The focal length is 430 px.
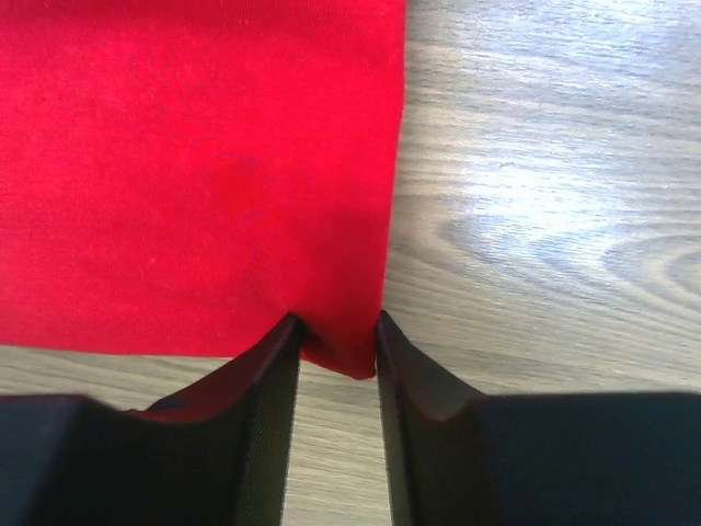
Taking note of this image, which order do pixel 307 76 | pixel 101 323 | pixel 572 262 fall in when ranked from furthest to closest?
pixel 101 323 > pixel 572 262 > pixel 307 76

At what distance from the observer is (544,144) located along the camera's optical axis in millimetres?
119

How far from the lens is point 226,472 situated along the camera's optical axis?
0.061 m

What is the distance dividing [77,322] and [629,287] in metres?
0.190

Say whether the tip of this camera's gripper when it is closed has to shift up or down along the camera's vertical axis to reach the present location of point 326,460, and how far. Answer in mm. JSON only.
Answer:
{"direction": "down", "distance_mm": 66}

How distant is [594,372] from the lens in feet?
0.498

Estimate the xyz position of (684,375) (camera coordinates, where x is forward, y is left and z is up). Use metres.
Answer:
(0.148, -0.115, -0.038)

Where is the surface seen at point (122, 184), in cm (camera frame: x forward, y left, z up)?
(12.8, 6.9, 2.4)

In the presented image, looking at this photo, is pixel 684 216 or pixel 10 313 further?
pixel 10 313

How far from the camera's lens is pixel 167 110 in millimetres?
115

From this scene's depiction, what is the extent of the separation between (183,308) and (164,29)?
8.6 cm

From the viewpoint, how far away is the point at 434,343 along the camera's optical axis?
0.154 metres

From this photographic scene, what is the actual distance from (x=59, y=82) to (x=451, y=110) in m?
0.106

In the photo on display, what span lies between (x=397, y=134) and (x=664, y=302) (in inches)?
4.03

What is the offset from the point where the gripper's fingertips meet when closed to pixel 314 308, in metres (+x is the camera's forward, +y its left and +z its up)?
(-0.007, 0.007, 0.005)

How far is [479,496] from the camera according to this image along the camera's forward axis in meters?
0.034

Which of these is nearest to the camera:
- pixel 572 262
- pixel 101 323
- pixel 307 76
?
pixel 307 76

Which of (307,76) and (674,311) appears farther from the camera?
(674,311)

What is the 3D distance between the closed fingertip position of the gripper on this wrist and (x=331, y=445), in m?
0.067

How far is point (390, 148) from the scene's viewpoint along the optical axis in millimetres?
118

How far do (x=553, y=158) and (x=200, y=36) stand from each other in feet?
0.325

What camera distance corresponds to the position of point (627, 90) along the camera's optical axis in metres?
0.111

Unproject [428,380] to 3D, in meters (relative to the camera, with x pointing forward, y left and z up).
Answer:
(0.087, -0.015, -0.023)

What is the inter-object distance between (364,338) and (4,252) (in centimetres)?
12.4

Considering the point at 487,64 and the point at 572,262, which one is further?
the point at 572,262

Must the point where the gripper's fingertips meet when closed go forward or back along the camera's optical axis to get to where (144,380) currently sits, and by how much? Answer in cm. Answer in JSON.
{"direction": "forward", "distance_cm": 2.9}

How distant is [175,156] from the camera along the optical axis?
0.122m
